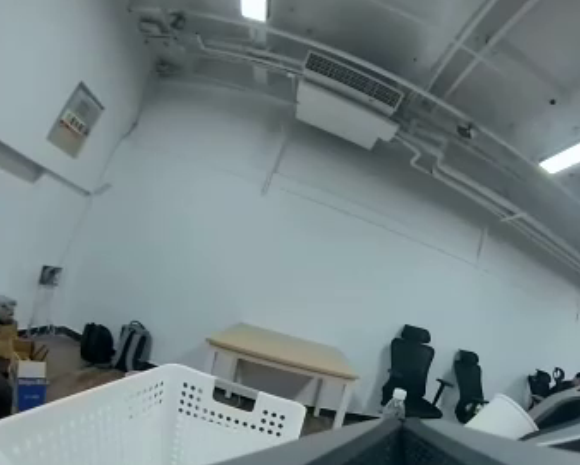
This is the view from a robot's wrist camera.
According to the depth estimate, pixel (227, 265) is 2.65 m from the camera.
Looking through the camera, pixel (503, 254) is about 2.53 m away.
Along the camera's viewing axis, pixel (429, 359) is 2.17 m out.
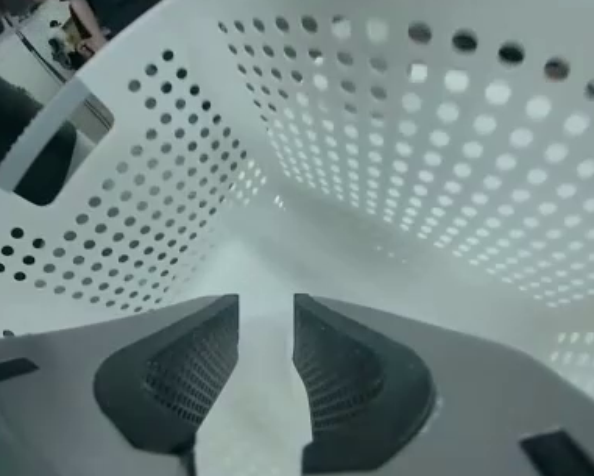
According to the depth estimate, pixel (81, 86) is 0.09 m from the camera.
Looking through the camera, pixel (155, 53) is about 0.11 m away.
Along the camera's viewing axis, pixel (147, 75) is 0.11 m out.
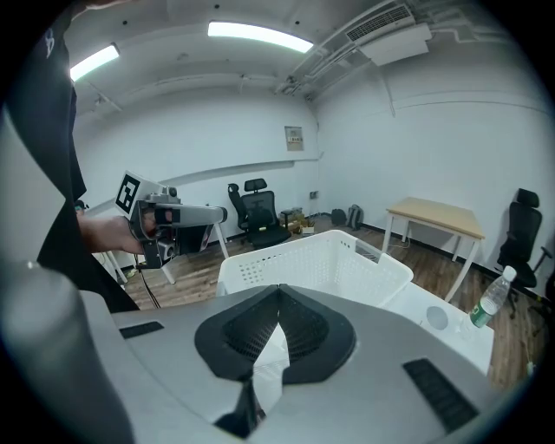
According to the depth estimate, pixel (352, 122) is 1.95 m from the camera.
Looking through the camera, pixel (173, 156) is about 1.75 m away.
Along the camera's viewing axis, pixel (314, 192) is 3.18 m out.
